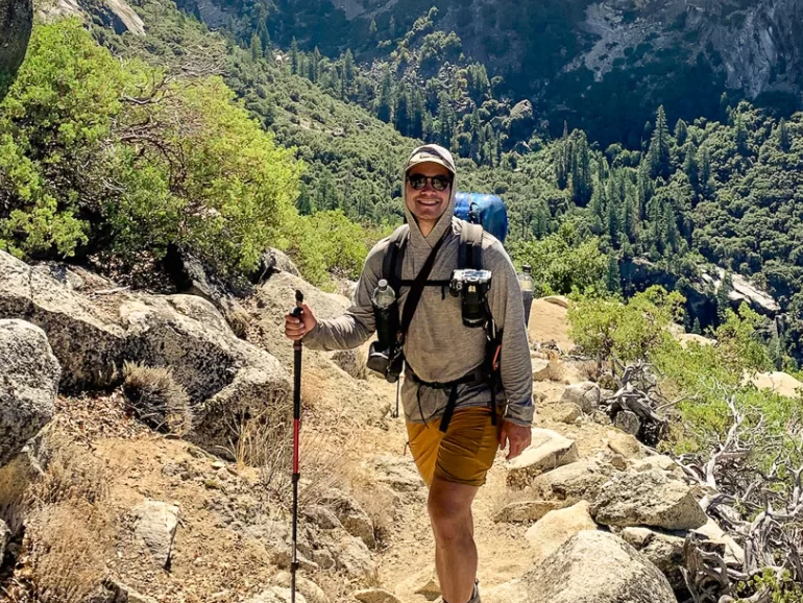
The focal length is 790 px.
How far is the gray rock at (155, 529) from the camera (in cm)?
457.0
